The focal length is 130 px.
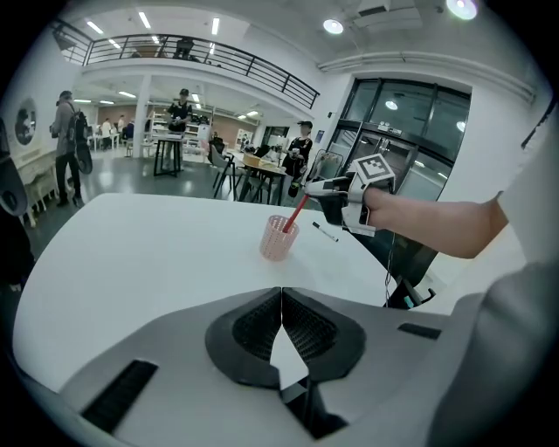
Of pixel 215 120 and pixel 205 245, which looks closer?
pixel 205 245

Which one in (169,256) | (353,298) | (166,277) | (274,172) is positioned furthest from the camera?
(274,172)

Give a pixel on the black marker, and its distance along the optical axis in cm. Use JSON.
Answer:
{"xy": [326, 233], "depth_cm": 60.8}

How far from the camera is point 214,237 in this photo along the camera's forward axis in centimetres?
35.0

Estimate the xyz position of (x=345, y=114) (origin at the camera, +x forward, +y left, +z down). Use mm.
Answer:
(3435, -2170, -3606)

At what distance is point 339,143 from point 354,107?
1392mm

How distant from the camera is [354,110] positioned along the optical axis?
3199 millimetres

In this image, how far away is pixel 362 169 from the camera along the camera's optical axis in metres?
0.225

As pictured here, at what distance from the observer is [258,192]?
188.7 centimetres

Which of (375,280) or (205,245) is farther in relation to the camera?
(375,280)

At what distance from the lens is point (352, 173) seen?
24.0 cm

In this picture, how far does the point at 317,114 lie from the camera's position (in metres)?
3.913

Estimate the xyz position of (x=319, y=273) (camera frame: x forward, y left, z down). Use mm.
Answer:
(374, -116, 156)

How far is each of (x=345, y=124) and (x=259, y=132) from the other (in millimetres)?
3592

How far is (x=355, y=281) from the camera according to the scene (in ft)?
1.277

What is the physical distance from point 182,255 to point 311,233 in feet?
1.555

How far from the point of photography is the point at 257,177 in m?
2.152

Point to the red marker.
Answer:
[295,212]

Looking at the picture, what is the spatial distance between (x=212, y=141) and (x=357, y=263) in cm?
459.4
